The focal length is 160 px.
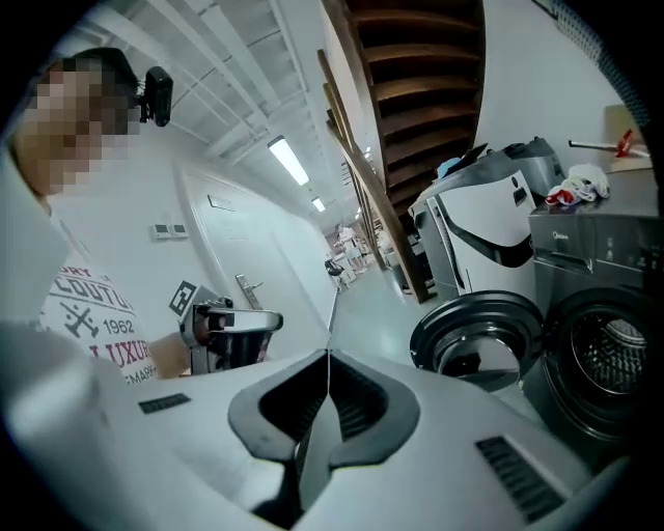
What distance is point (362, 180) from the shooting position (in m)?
1.488

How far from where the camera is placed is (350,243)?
3.665m

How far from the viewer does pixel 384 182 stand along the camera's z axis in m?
1.371

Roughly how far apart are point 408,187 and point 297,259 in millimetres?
1706

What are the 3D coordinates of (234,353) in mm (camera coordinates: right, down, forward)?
(-145, 123, 198)

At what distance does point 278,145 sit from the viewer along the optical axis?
1.333 meters

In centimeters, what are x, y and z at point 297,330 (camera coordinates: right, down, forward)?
(-31.3, 53.5, 135.4)

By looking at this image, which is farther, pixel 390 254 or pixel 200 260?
pixel 390 254

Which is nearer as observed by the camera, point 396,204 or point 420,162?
point 420,162

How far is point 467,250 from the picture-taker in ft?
2.089

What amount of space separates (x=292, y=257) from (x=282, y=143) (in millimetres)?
1351

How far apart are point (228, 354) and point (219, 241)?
1018mm

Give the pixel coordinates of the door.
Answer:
[477,337]

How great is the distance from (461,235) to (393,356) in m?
1.031

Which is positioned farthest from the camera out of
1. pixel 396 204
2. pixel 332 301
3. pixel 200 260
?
pixel 332 301

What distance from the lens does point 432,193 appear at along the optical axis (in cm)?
71.5

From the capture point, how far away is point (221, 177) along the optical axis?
118.9 centimetres

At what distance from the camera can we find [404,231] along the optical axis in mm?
1516
